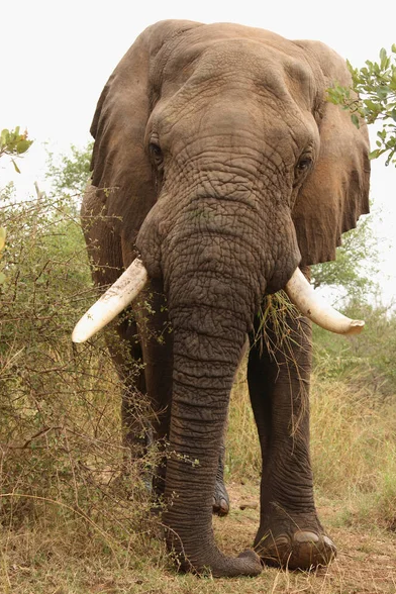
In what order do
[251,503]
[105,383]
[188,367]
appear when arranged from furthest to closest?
1. [251,503]
2. [105,383]
3. [188,367]

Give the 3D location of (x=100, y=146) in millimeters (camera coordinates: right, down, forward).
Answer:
(-551, -847, 12266)

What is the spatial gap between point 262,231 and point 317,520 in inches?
95.8

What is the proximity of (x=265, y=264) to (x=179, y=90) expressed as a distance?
1.14 metres

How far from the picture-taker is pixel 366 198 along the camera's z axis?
41.5 feet

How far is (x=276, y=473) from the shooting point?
11445 millimetres

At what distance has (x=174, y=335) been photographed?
32.2 feet

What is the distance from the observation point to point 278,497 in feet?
37.5

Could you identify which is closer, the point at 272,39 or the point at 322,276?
the point at 272,39

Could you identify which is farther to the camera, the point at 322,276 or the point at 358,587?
the point at 322,276

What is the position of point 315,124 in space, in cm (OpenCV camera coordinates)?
(59, -86, 1089)

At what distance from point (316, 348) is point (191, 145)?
1811cm

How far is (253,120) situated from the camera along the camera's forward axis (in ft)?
32.3

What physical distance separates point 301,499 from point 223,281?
7.68 ft

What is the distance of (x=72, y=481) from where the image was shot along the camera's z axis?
9641 millimetres

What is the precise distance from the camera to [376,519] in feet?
45.8

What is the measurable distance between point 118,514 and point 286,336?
196 cm

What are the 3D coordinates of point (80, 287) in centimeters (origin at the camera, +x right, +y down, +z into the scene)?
(-58, -5, 1063)

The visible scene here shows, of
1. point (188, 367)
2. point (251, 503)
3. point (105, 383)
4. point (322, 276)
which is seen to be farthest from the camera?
point (322, 276)

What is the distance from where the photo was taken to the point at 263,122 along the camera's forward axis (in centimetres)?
992

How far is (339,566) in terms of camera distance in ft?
36.5

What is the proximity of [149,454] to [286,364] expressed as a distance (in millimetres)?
1802
